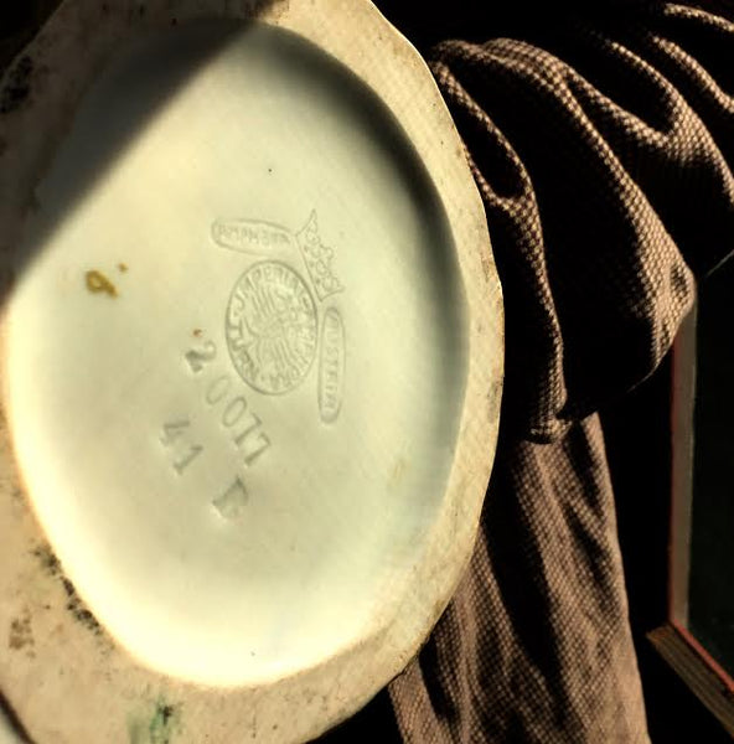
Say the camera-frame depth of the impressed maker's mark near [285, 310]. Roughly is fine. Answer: 17 centimetres
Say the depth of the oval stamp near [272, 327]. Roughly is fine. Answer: 17 centimetres
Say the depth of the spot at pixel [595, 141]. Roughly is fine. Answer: 20 centimetres
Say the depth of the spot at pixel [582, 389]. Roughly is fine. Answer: 22 centimetres
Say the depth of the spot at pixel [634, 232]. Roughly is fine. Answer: 21 centimetres
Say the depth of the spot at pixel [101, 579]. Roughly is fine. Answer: 15 centimetres
